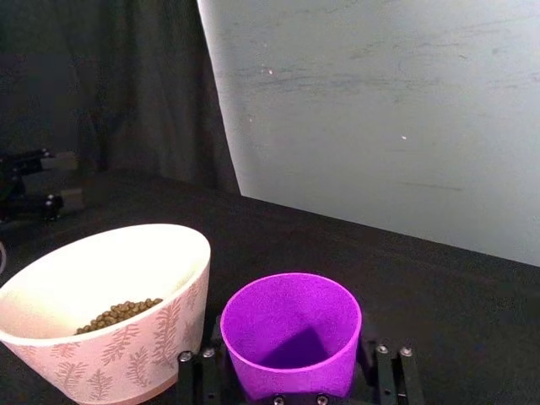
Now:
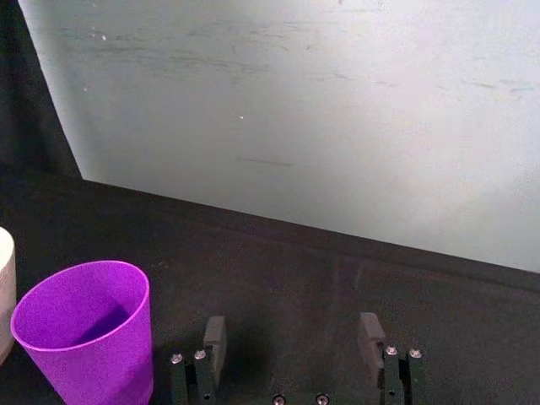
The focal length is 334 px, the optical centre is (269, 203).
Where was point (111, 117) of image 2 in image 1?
[271, 143]
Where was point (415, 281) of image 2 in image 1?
out of view
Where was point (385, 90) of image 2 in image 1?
out of view
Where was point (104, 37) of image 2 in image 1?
[270, 71]
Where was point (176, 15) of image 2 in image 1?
[339, 41]
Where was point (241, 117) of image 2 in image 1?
[404, 137]
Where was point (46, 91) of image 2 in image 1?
[222, 123]
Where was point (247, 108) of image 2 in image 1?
[412, 127]
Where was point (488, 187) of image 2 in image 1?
out of view
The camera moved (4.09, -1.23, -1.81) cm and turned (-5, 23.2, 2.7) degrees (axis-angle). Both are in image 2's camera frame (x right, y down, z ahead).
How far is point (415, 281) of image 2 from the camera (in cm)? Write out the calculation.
In image 1: out of view, so can't triangulate
Depth by eye ≈ 31.5 cm
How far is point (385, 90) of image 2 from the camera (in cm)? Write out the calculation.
In image 1: out of view, so can't triangulate
Depth by eye ≈ 57.5 cm
